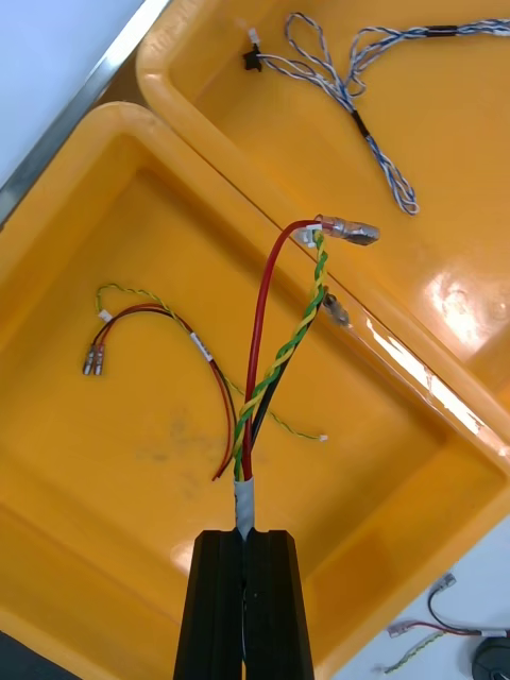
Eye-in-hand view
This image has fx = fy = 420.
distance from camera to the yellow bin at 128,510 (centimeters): 32.4
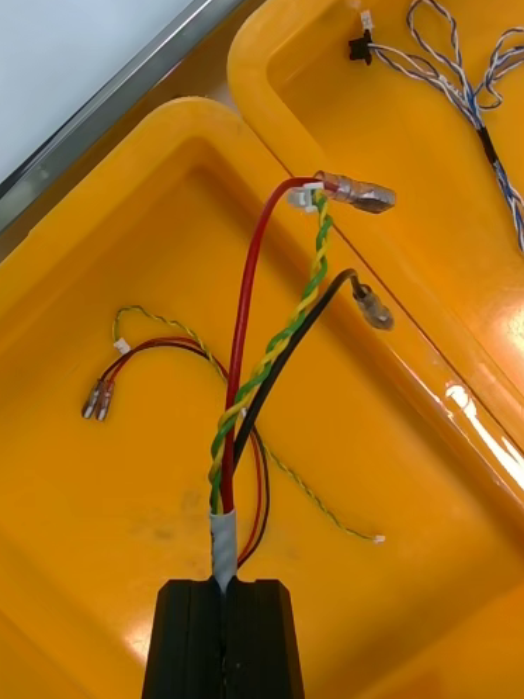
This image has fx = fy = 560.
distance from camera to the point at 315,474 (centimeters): 31.6
